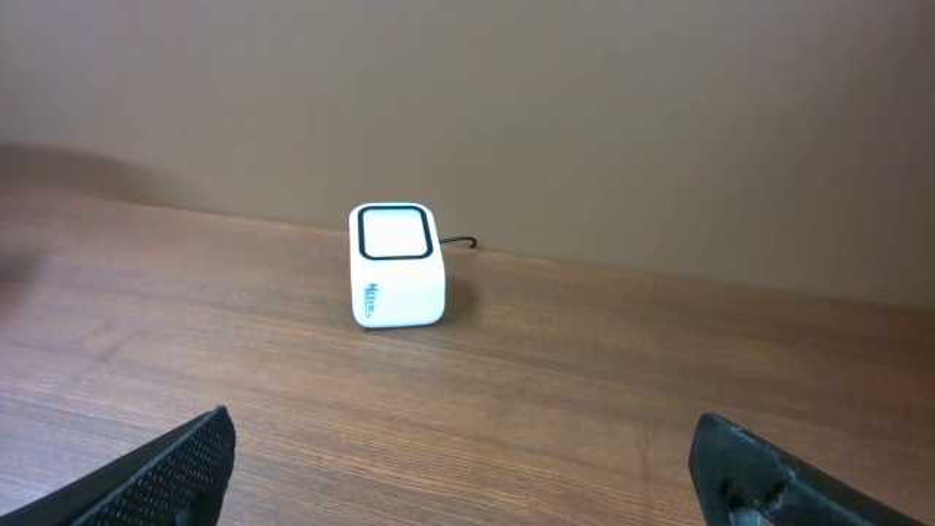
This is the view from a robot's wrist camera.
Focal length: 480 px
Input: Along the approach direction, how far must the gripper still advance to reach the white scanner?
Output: Roughly 33.4 cm
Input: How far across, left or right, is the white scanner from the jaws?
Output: Left by 6.4 cm
